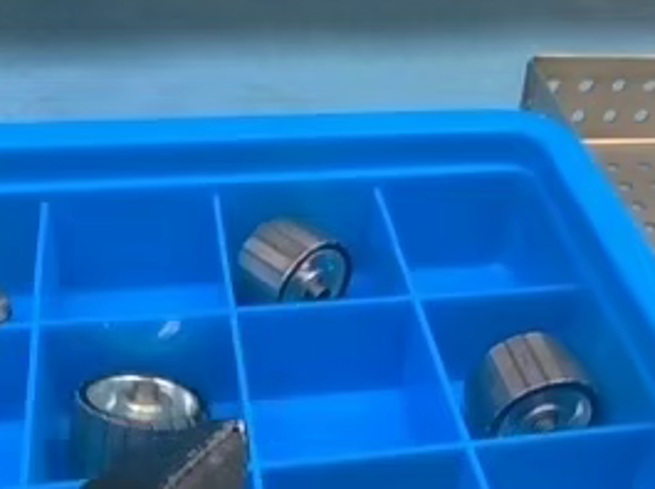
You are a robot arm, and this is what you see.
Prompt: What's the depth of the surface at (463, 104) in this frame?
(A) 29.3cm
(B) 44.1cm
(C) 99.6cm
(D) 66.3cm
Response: B

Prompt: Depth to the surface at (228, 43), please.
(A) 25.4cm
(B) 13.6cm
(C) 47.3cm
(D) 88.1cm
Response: C

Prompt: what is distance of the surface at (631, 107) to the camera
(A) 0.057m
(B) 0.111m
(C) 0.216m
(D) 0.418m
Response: D

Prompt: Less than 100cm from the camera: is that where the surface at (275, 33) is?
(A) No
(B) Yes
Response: B

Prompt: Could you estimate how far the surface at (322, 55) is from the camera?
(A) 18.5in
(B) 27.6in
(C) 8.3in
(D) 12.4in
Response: A

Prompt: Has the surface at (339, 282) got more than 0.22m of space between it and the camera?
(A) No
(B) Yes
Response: B

